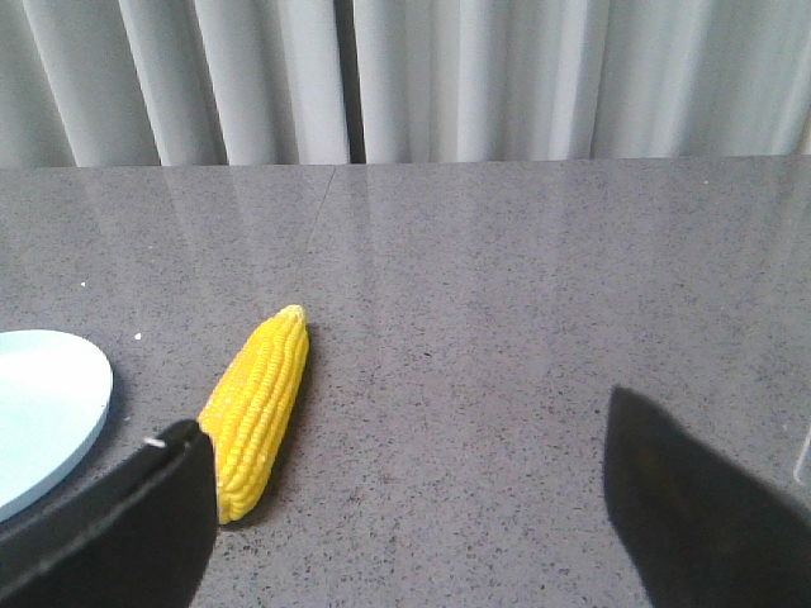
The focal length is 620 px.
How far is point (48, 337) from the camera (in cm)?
47.2
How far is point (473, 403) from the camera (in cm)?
42.4
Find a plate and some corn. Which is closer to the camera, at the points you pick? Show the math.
Plate: at (55, 373), depth ~ 45.6 cm
Corn: at (243, 417), depth ~ 36.0 cm
Depths: 36.0 < 45.6
Answer: corn
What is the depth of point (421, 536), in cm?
34.3
